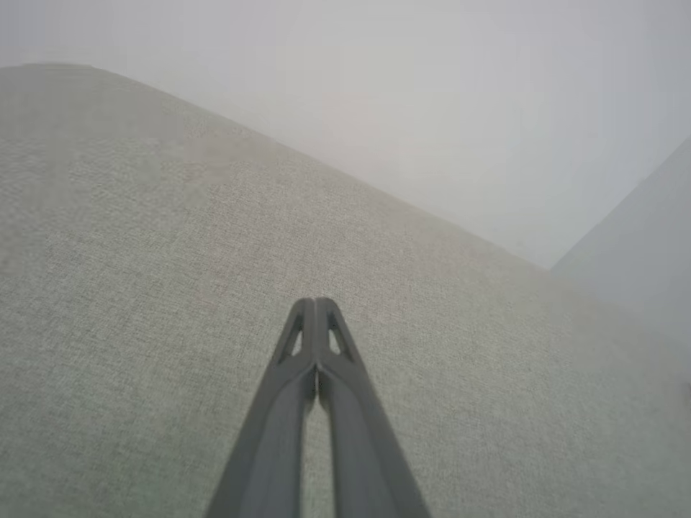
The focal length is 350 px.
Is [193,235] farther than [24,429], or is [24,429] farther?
[193,235]

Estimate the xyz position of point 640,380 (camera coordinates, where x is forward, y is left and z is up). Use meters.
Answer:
(0.376, -0.302, -0.126)

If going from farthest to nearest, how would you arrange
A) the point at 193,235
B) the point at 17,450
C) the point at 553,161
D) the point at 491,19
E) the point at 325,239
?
the point at 553,161 > the point at 491,19 > the point at 325,239 > the point at 193,235 > the point at 17,450

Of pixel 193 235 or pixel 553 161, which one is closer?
pixel 193 235

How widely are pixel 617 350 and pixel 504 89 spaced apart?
0.43m

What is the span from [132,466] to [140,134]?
0.29 meters

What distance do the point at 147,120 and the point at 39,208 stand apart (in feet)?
0.59

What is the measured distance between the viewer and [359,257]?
0.31 m

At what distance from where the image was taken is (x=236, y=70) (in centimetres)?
58.0

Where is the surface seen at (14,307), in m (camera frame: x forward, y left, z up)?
(0.164, 0.168, -0.025)

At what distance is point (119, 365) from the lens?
170 millimetres

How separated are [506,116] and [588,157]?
7.04 inches

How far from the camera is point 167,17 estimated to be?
1.720 feet

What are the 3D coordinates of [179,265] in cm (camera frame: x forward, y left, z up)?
(22.4, 10.9, -0.4)

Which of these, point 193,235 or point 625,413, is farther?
point 625,413

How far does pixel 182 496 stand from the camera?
0.15 m

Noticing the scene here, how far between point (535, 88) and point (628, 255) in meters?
0.44

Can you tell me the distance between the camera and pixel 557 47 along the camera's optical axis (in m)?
0.55

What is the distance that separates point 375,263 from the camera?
0.32 m

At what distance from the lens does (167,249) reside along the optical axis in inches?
9.04

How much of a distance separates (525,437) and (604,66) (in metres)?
0.60

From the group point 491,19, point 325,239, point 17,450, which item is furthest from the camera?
point 491,19

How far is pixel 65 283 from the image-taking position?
0.18 m
